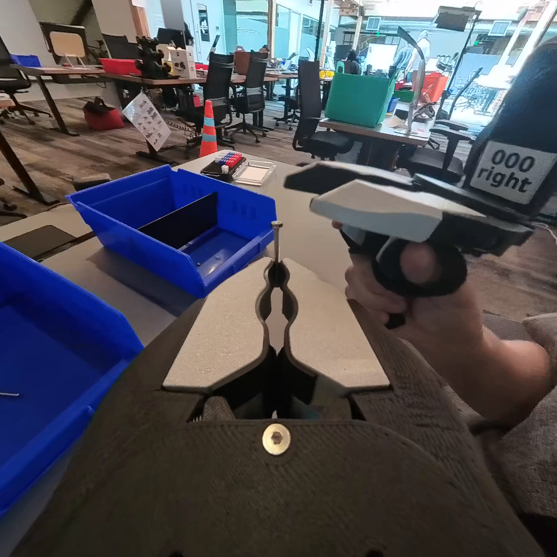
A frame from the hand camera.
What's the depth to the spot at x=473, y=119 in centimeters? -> That's 431 cm.
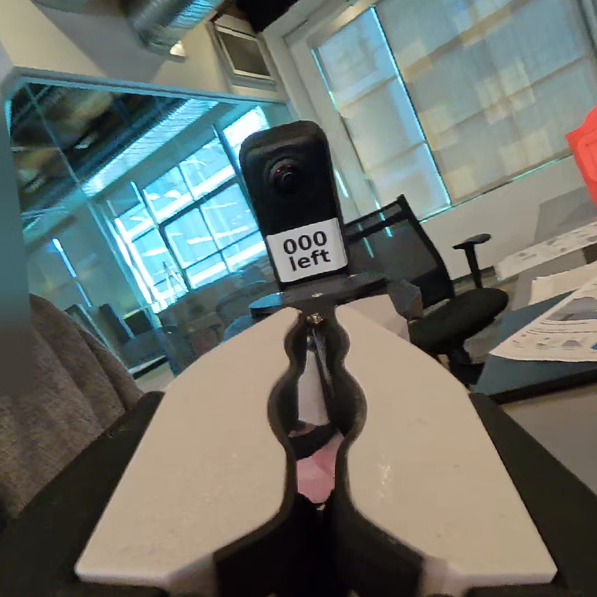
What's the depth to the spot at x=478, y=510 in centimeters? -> That's 7 cm.
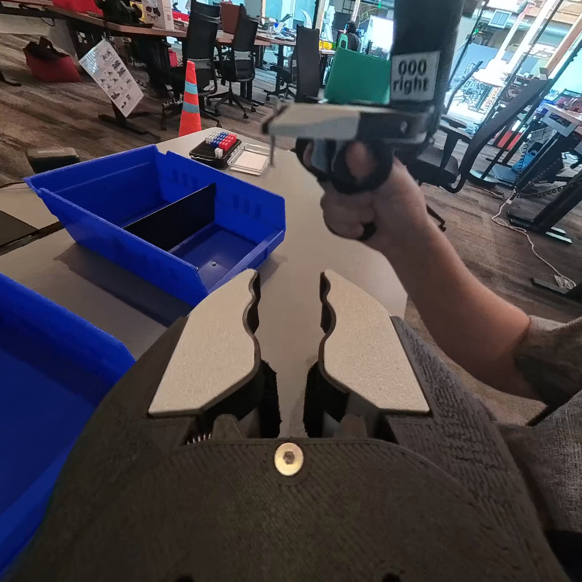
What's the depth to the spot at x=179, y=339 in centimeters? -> That's 8 cm.
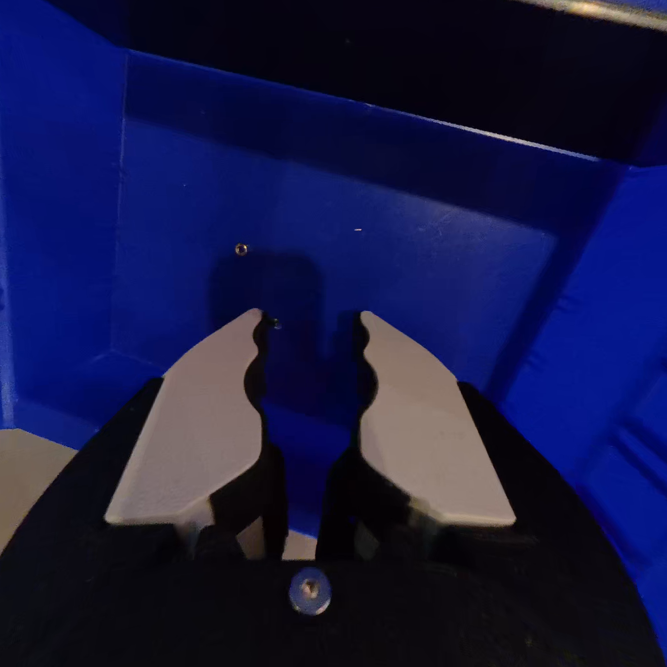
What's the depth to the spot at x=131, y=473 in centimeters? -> That's 7 cm.
